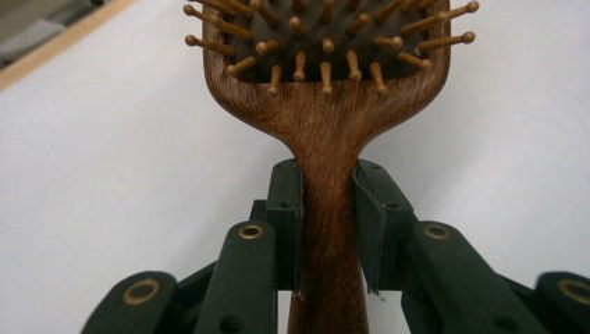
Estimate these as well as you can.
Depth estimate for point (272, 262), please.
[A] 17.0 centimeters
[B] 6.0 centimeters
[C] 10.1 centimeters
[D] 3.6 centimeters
B
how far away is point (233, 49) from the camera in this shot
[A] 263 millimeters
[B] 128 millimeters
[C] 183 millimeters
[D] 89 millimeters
D
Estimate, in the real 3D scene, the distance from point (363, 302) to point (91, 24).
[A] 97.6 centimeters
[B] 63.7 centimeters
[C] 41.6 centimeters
C
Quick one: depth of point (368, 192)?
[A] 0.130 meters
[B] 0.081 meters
B
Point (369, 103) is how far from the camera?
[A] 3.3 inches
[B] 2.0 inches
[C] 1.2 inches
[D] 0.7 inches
A
